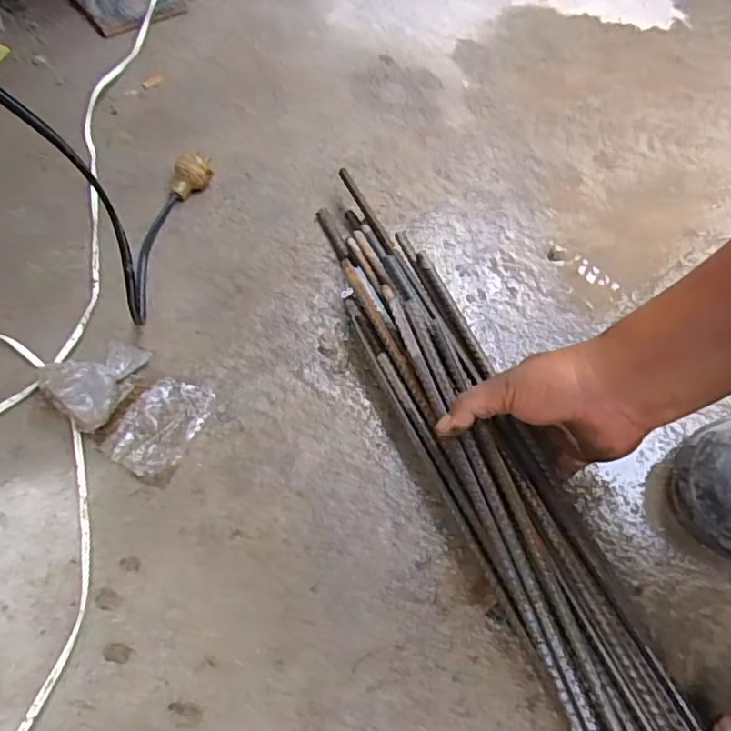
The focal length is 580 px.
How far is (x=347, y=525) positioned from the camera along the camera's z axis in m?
0.458

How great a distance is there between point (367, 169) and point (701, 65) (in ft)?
1.648

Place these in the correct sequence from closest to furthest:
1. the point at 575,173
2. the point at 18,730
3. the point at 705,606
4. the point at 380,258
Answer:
the point at 18,730 → the point at 705,606 → the point at 380,258 → the point at 575,173

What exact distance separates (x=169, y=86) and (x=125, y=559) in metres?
0.558

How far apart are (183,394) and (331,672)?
24.9cm

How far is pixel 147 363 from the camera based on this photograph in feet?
1.669

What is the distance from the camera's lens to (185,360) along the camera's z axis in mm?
519

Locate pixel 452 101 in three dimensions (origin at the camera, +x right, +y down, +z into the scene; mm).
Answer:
(107, -327, 722)

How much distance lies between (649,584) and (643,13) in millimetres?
804

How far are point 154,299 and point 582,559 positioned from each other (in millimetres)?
426

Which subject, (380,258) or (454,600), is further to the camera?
(380,258)

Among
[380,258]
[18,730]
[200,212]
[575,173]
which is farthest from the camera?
[575,173]

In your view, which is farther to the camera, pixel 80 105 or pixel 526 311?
pixel 80 105

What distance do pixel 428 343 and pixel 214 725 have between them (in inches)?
12.12

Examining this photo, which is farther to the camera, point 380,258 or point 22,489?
point 380,258

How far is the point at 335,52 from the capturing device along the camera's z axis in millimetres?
763

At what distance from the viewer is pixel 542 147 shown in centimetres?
68.9

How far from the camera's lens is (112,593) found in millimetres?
423

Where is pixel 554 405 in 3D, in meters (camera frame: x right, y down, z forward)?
(0.126, 0.027, 0.389)

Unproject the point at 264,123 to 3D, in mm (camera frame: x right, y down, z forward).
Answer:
(-119, -285, 686)

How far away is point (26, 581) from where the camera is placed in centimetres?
42.3

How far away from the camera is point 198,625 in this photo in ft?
1.362

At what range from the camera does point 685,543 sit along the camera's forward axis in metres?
0.458
